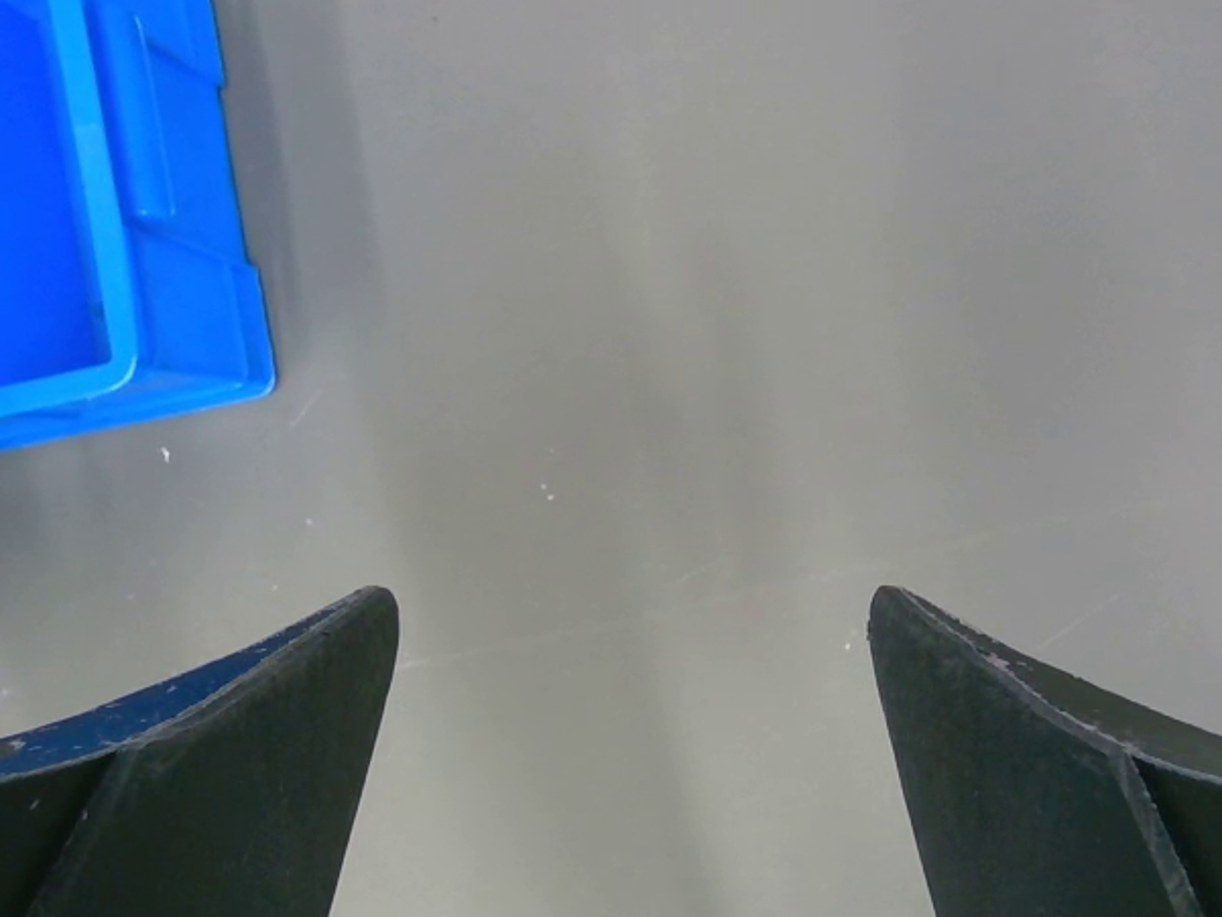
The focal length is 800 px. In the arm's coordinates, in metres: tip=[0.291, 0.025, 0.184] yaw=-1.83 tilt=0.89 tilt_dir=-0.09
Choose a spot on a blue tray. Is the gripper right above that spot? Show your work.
Blue tray: pixel (133, 316)
Going straight down, the gripper lands at: (719, 548)
Offset right in the picture ≈ -0.190 m
Offset up in the picture ≈ 0.079 m
Picture right, in the arm's axes = (cos(yaw), sin(yaw)) = (cos(-1.83), sin(-1.83)) = (-0.256, -0.967)
Picture up, in the arm's axes = (-sin(yaw), cos(yaw)) = (0.967, -0.256)
Move = offset right * picture right + offset up * picture up = -0.190 * (-0.256, -0.967) + 0.079 * (0.967, -0.256) = (0.125, 0.164) m
Target = tip + move = (0.291, 0.025) + (0.125, 0.164) = (0.416, 0.189) m
Distance to move = sqrt(0.125^2 + 0.164^2) = 0.206 m
Lined up (within 0.02 m)? 0.206 >= 0.02, so no
